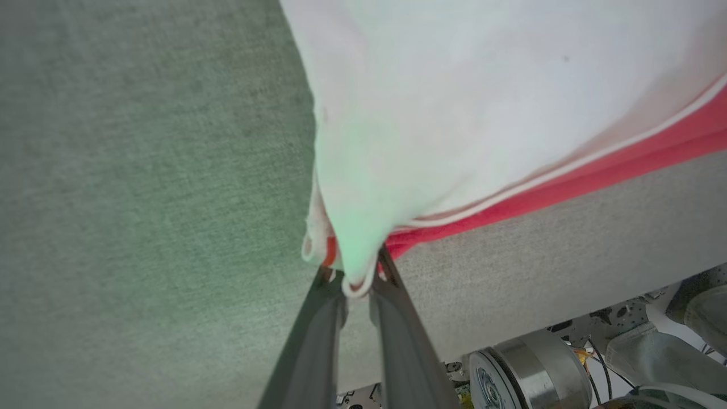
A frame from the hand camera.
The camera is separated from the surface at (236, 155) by 3.8 inches.
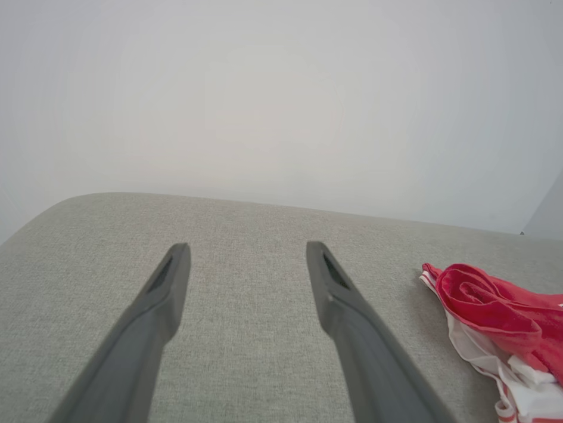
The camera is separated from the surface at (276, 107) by 21.2 inches.
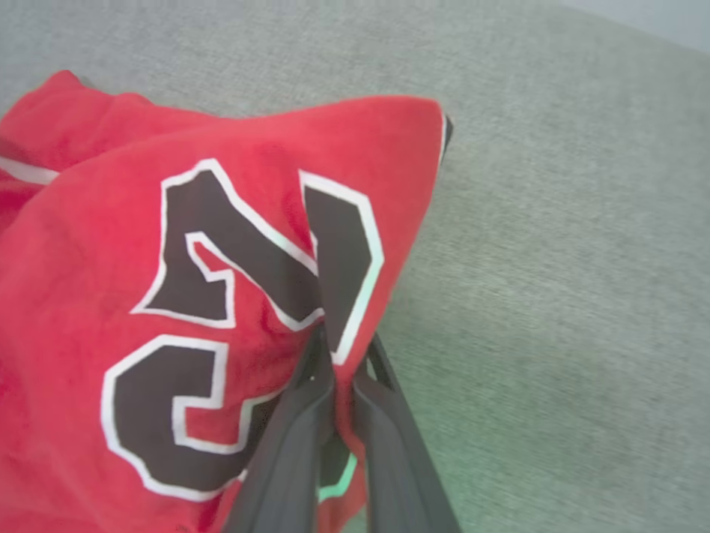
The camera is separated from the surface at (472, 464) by 5.2 inches.
